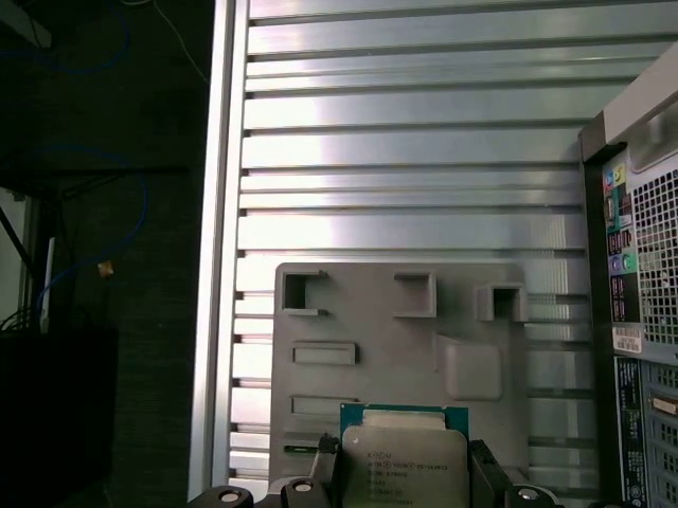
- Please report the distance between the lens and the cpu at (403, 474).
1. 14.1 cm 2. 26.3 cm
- 1
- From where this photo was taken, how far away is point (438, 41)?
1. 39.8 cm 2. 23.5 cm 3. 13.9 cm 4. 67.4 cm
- 1
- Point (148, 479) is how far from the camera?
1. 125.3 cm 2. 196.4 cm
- 1
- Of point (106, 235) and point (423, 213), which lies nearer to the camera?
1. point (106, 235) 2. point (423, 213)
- 2
